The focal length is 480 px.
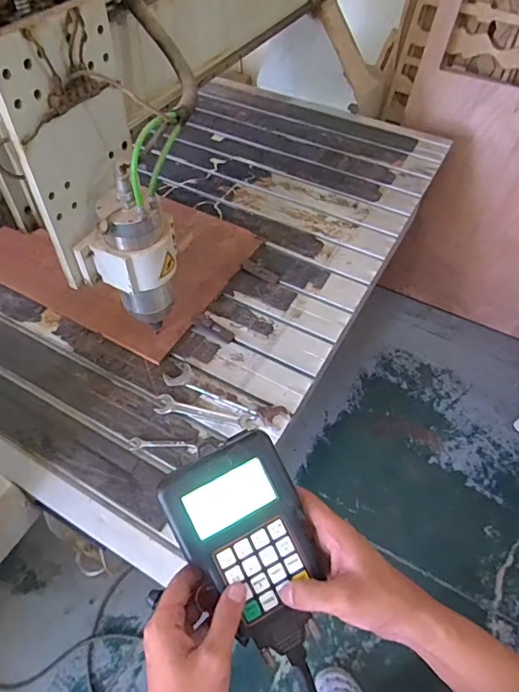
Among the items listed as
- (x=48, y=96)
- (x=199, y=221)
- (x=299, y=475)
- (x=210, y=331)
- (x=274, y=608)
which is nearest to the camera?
(x=274, y=608)

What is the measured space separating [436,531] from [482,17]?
173.2cm

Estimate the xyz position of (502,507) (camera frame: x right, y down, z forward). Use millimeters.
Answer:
(778, 517, 1559)

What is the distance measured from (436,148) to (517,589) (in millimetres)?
1331

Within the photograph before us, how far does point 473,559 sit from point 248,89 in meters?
1.73

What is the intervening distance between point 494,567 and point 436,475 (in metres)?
0.30

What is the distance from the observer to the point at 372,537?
1489 mm

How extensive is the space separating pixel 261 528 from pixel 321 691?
3.620 ft

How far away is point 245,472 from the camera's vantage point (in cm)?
40.8

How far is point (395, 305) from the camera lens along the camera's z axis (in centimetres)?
203.5

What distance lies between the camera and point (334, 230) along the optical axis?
123.2 centimetres

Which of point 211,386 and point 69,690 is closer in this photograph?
point 211,386

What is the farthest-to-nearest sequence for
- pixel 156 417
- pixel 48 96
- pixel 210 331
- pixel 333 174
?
pixel 333 174 > pixel 210 331 > pixel 156 417 > pixel 48 96

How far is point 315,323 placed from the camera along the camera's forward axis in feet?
3.42

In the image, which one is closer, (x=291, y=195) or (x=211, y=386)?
(x=211, y=386)

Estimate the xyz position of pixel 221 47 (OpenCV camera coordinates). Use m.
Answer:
(-0.086, -0.667, 1.038)

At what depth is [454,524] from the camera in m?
1.52

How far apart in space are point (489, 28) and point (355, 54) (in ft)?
1.74

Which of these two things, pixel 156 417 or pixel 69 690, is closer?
pixel 156 417

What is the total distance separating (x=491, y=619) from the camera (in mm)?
1355

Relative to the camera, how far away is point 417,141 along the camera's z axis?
149.7cm

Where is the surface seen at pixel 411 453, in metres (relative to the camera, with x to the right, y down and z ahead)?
(0.528, 0.375, 1.685)

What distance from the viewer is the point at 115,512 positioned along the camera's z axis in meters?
0.79
